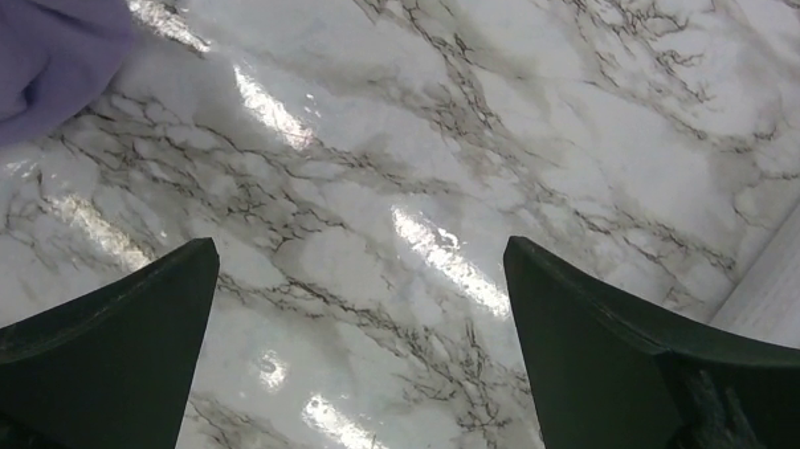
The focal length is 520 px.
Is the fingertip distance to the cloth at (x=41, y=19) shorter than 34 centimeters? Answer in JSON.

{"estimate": true}

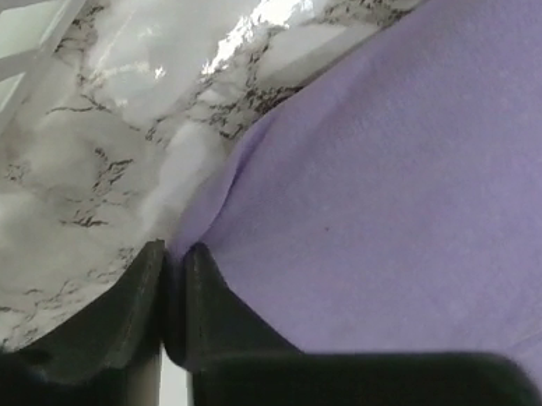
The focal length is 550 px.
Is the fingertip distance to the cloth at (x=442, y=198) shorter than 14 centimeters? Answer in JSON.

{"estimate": true}

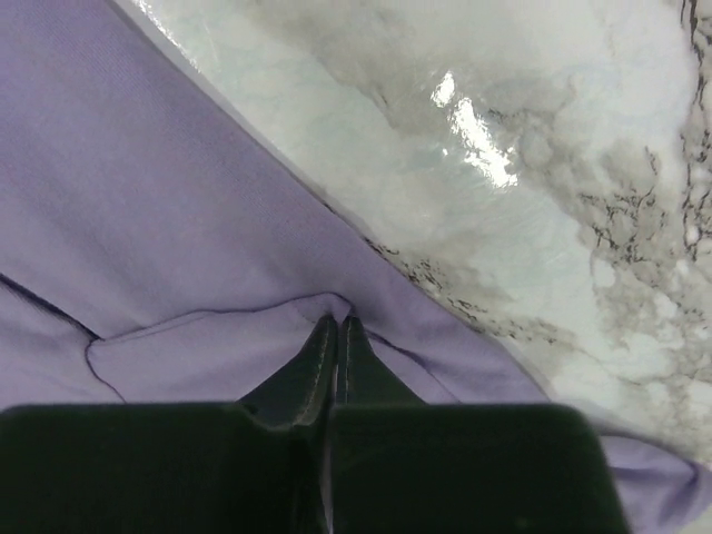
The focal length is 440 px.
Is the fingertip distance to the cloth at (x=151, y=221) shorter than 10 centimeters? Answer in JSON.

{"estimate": true}

